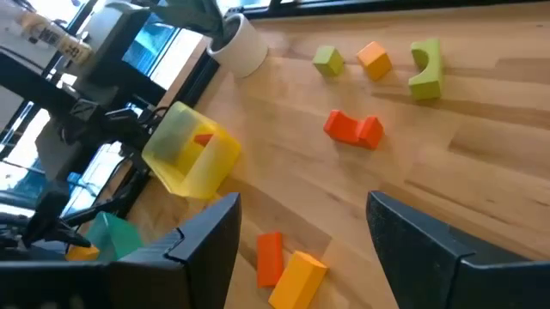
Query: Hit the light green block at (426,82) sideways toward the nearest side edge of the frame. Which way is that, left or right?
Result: Right.
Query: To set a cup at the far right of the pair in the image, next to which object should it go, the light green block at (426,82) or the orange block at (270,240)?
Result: The light green block.
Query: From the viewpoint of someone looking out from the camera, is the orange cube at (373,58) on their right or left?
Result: Right.
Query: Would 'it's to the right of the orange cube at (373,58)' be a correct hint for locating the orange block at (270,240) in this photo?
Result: No.
